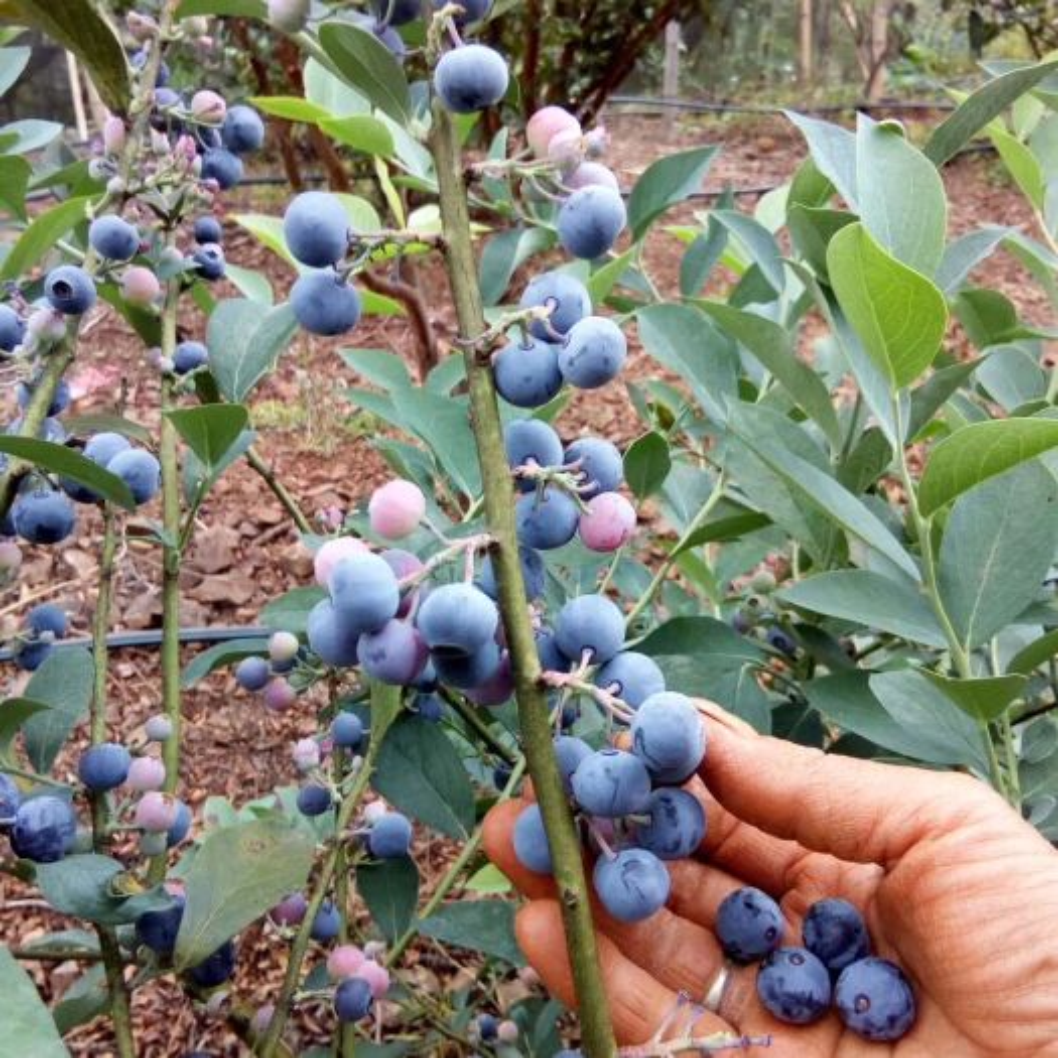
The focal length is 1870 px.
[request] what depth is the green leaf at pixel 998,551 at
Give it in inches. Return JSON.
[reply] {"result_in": 16.6}
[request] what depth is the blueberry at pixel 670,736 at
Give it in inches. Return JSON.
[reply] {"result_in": 14.0}
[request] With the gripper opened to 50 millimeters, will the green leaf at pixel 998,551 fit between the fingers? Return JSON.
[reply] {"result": true}
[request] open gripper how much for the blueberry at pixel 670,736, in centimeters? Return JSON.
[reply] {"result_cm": 1.8}
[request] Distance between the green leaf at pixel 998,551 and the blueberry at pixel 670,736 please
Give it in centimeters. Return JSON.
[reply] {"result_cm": 10.9}
